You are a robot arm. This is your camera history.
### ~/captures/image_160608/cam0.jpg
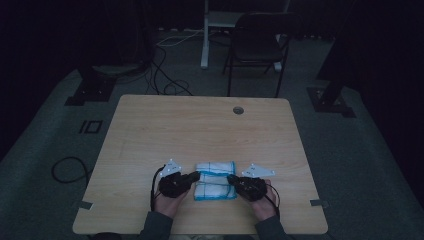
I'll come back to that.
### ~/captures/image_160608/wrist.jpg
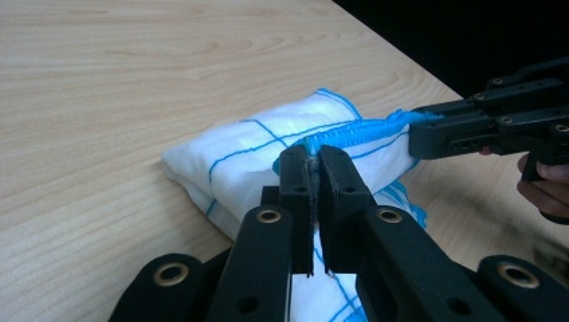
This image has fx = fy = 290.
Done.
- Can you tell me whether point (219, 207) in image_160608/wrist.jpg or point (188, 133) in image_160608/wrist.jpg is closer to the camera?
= point (219, 207) in image_160608/wrist.jpg
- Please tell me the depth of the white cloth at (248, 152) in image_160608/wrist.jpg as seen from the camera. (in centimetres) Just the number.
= 15.0
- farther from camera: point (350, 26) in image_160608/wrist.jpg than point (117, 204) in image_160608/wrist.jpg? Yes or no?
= Yes
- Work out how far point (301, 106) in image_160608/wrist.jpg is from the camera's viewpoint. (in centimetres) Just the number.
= 20.4
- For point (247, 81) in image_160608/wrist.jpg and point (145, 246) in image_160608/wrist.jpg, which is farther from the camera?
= point (247, 81) in image_160608/wrist.jpg
